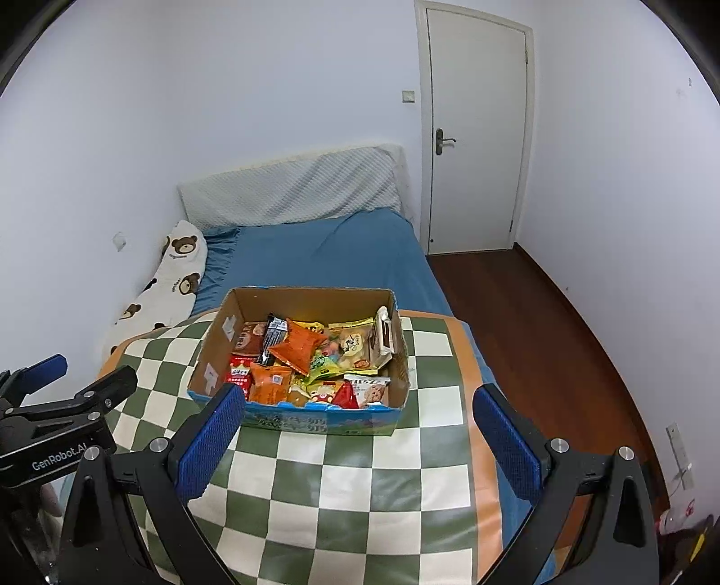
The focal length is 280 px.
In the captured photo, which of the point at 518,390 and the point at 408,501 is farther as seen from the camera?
the point at 518,390

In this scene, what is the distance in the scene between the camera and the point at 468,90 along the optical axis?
1.29 metres

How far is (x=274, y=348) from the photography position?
0.46 meters

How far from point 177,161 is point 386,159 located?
4.614 feet

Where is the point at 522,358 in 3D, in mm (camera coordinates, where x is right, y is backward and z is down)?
(927, -1360, 304)

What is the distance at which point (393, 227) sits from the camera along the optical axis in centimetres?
155.8

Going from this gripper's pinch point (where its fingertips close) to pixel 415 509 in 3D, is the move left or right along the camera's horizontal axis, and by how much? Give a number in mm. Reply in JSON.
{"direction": "right", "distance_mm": 84}

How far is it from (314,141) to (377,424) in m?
1.65

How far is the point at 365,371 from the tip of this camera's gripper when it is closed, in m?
0.36

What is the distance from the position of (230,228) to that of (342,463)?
1.70 meters

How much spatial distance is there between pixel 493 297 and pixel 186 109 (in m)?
2.40

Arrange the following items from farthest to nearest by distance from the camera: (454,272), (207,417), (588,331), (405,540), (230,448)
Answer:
(454,272) > (588,331) > (230,448) > (405,540) > (207,417)

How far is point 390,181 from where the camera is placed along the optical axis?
5.407 ft

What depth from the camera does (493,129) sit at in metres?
1.47

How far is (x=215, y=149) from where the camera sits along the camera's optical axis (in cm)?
140.8

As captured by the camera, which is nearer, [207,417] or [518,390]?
[207,417]

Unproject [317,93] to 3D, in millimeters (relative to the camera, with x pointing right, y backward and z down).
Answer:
(-241, -1295, -1254)

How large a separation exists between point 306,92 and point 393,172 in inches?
29.78

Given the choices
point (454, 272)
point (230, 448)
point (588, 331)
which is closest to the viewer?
point (230, 448)

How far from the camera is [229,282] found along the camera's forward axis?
1.30 m

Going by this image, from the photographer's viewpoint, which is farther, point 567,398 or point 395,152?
point 395,152

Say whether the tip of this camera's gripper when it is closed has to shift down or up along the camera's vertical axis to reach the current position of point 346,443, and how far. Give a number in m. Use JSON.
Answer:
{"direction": "down", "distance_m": 0.188}

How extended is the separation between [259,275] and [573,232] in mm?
1943

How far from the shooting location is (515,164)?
64.70 inches

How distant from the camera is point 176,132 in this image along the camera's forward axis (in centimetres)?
125.9

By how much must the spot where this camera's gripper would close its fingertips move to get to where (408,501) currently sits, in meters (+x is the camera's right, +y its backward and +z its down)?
(0.075, -0.209, 0.261)

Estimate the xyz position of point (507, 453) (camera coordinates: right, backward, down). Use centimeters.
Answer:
(5.2, -7.7, 5.2)
